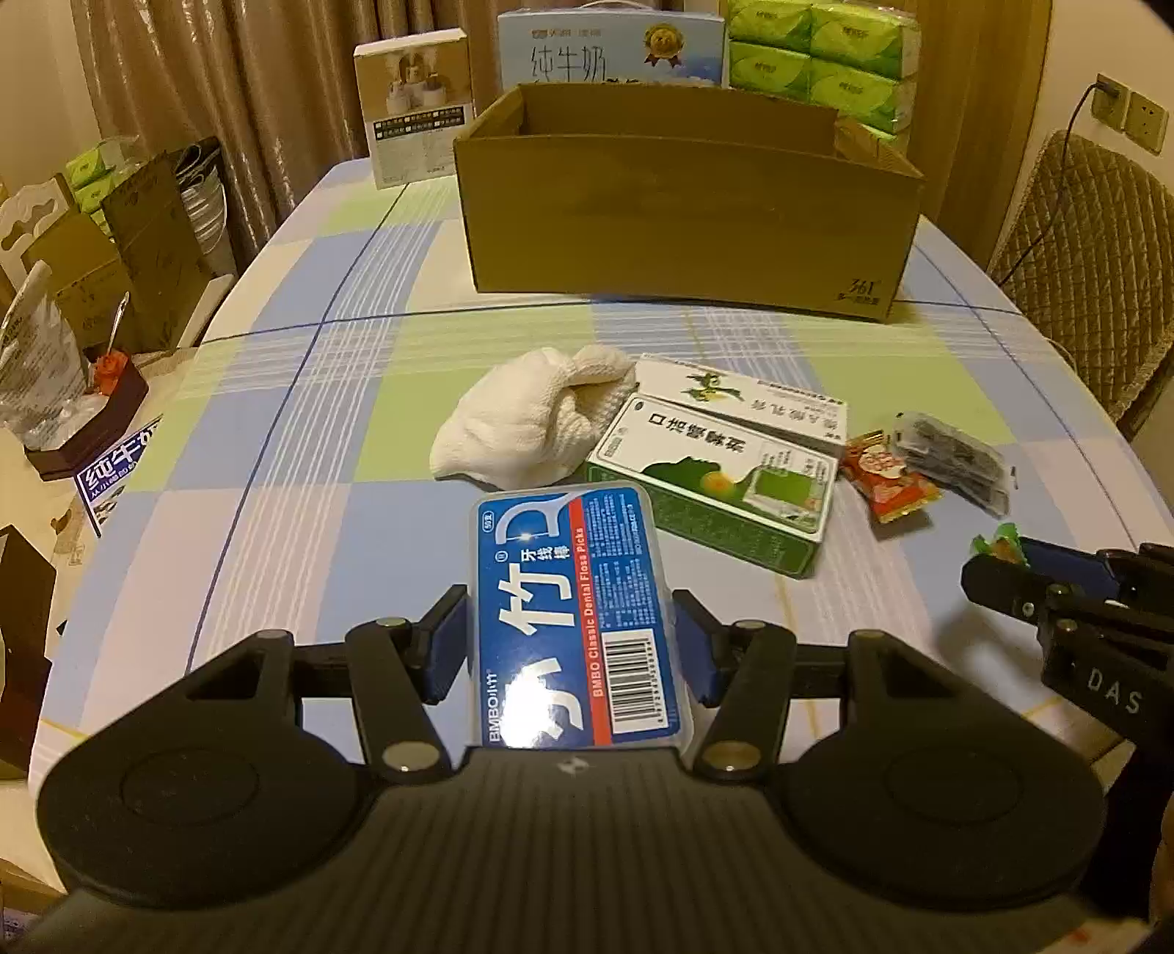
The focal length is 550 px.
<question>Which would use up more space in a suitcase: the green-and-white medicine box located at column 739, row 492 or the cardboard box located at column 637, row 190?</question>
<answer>The cardboard box.</answer>
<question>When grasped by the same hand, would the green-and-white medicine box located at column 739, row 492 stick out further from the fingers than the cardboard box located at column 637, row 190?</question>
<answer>No.</answer>
